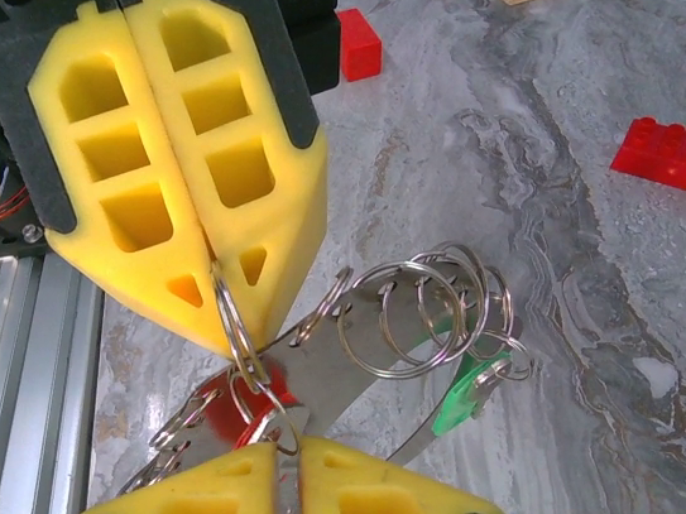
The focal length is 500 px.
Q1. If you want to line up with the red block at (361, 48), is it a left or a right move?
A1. right

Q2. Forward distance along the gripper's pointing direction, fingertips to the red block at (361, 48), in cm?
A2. 36.4cm

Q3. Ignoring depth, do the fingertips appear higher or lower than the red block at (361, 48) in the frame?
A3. lower

